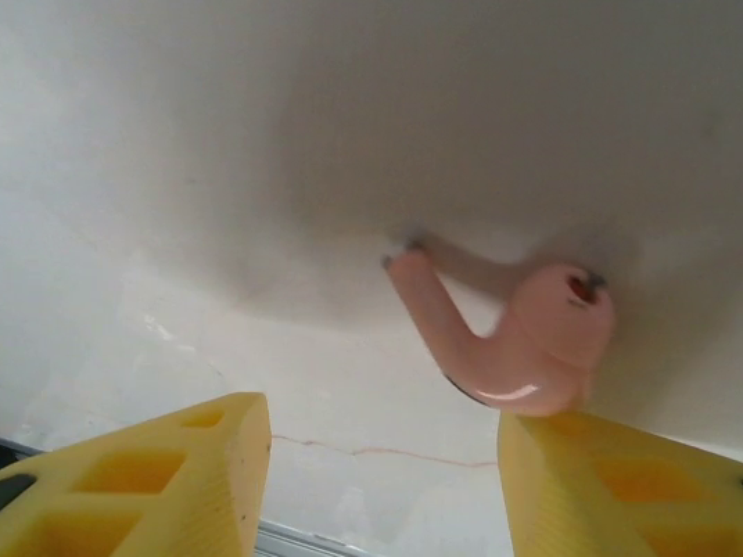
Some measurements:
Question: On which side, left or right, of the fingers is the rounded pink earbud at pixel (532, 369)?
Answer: right

